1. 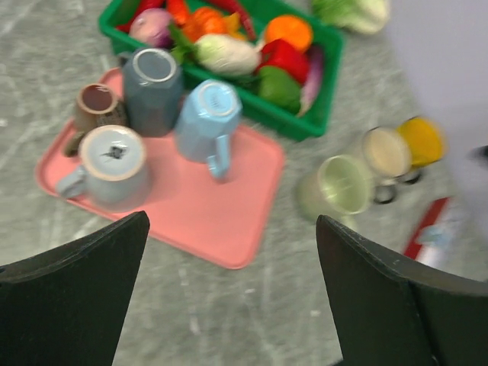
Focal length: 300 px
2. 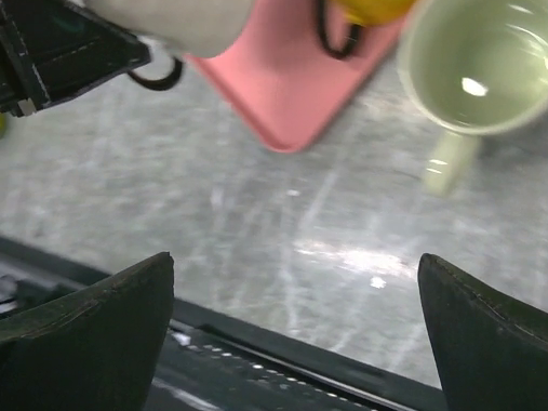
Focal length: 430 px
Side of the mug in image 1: left.
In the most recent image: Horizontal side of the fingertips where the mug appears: right
